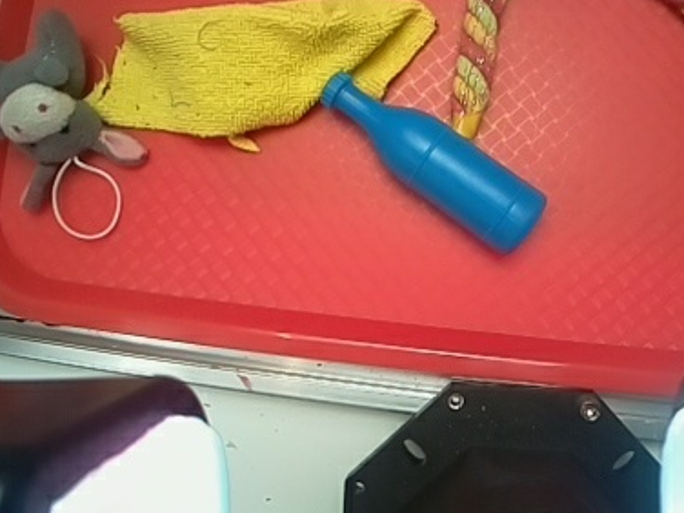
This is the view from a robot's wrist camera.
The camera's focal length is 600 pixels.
<question>Suppose the red tray at (675, 228) and a cup placed at the exact middle of the image trade positions. Which way does the cup travel, right or left? Answer in JSON.</question>
<answer>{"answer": "right"}</answer>
<question>Listing the grey plush toy and the blue bottle at (435, 168) by position from left to right, someone accidentally reversed the order. Which ended up last, the blue bottle at (435, 168) or the grey plush toy? Answer in JSON.</question>
<answer>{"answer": "the grey plush toy"}</answer>
<question>To guide a person at the camera from the grey plush toy to the blue bottle at (435, 168), do I say go left or right? Answer in JSON.</question>
<answer>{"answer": "right"}</answer>
